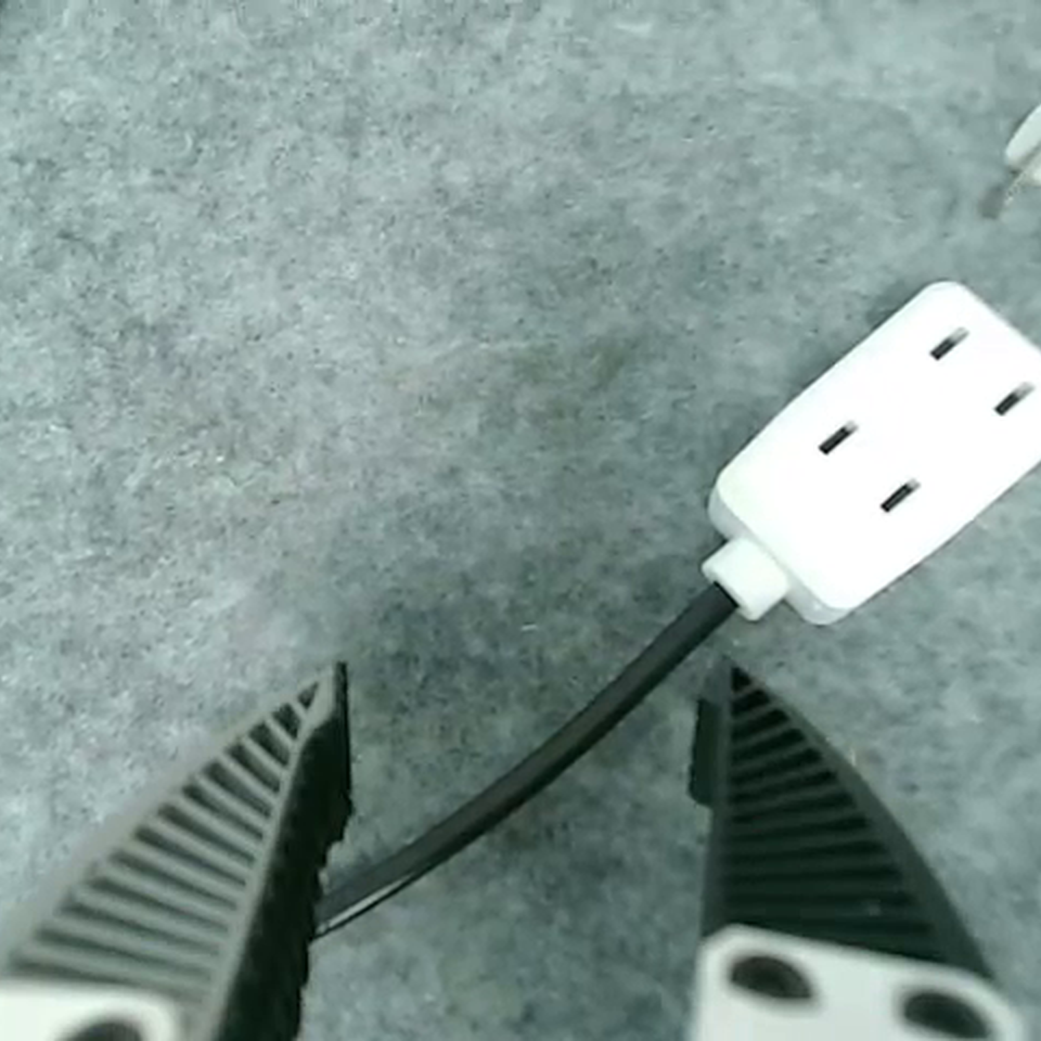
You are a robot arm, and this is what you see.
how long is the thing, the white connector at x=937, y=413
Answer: roughly 5.6 centimeters
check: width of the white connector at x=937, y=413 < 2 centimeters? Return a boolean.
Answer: false
